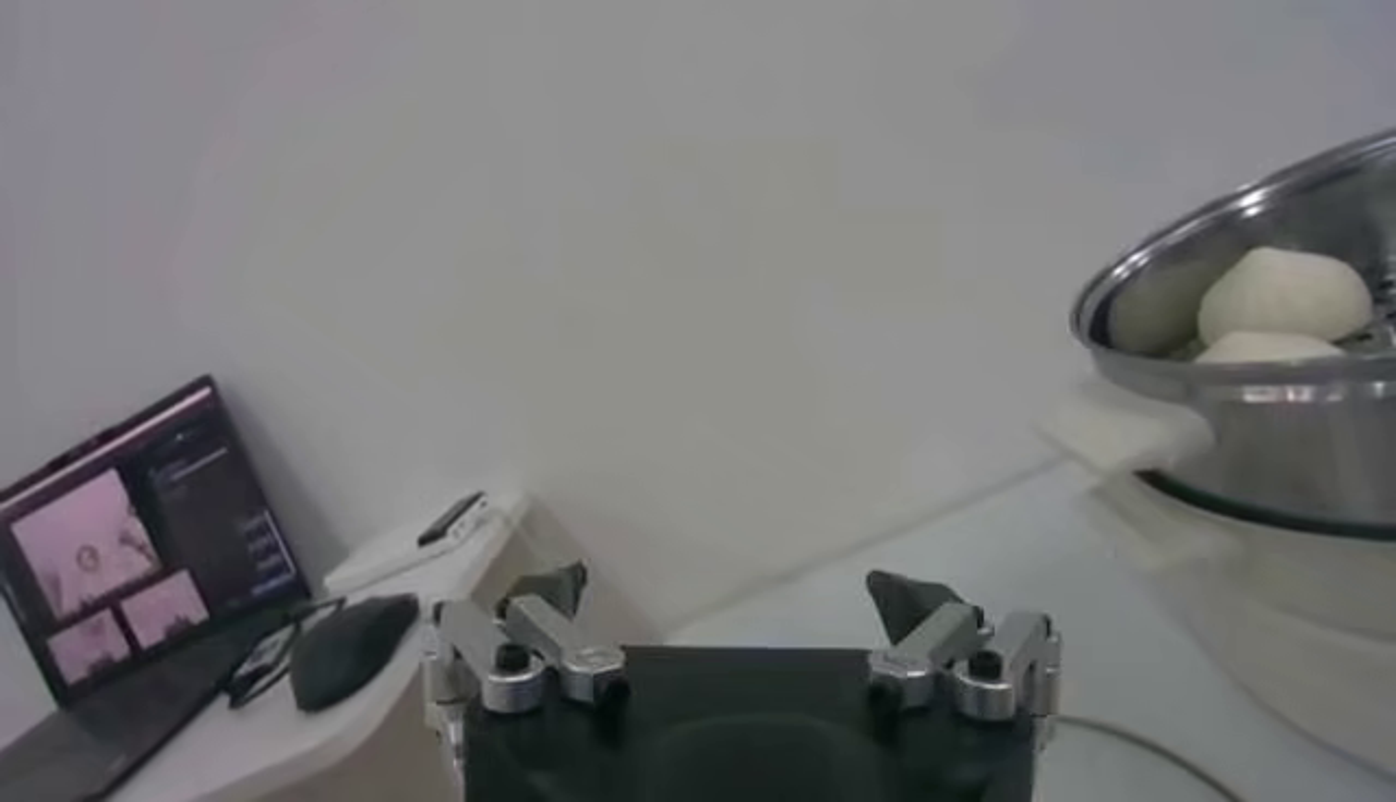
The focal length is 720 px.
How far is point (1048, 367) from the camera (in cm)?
64.9
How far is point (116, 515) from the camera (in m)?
0.748
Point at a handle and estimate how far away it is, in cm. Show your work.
Location: (1126, 432)
Endpoints: (1054, 411), (1189, 455)
Apparent size = sqrt((1189 - 1054)^2 + (455 - 411)^2) = 142 px
Actual size ≈ 6.5 cm
Distance = focal length * actual size / apparent size = 720 * 6.5 / 142 = 33.0 cm
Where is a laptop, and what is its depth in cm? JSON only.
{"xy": [153, 580], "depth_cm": 75.1}
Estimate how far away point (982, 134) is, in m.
0.599
